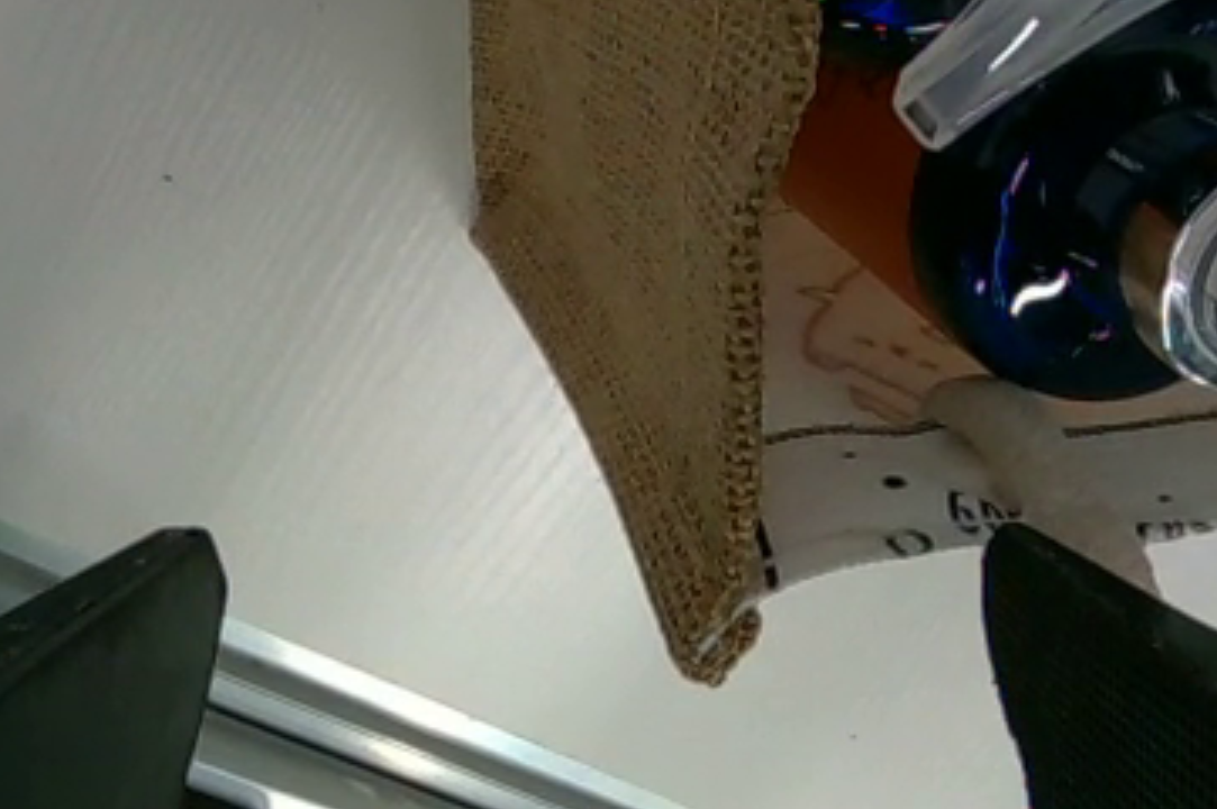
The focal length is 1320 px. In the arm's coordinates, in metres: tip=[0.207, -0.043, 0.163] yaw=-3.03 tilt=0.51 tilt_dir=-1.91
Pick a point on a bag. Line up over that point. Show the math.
Bag: at (716, 406)
Where the gripper would land: (429, 203)
Offset right in the image: about 0.014 m
Offset up in the image: about 0.018 m, after correcting for the viewing angle (in raw pixels, the point is below the landing spot)
Image right, in the arm's axes = (cos(yaw), sin(yaw)) = (cos(-3.03), sin(-3.03)) = (-0.994, -0.111)
Image up, in the arm's axes = (-sin(yaw), cos(yaw)) = (0.111, -0.994)
Move = offset right * image right + offset up * image up = 0.014 * (-0.994, -0.111) + 0.018 * (0.111, -0.994) = (-0.012, -0.019) m
New position = tip + move = (0.207, -0.043) + (-0.012, -0.019) = (0.195, -0.062) m
Distance to move = sqrt((-0.012)^2 + (-0.019)^2) = 0.022 m
Lined up to begin with (within 0.02 m)? 0.022 >= 0.02, so no
